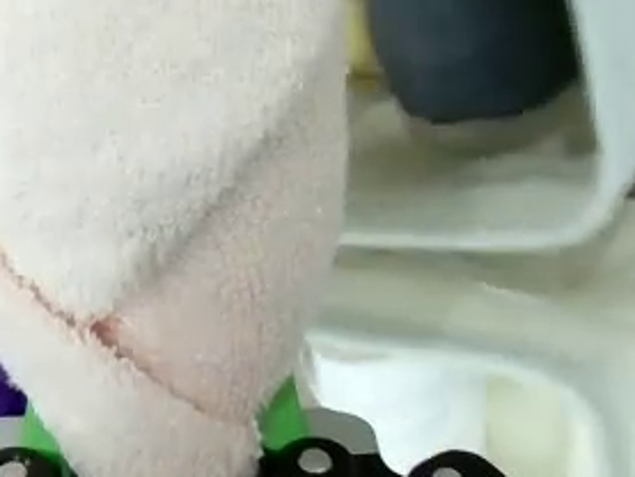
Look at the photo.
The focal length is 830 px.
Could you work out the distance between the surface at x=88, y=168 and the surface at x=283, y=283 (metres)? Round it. 0.03 m
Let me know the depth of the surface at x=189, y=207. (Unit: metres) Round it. 0.09 m
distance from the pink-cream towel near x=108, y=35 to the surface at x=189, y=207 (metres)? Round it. 0.02 m
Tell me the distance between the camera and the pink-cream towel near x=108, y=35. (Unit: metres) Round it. 0.08 m
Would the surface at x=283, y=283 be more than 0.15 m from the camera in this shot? No
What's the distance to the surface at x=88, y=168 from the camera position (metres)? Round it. 0.09 m
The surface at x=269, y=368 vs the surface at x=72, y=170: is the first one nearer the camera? No
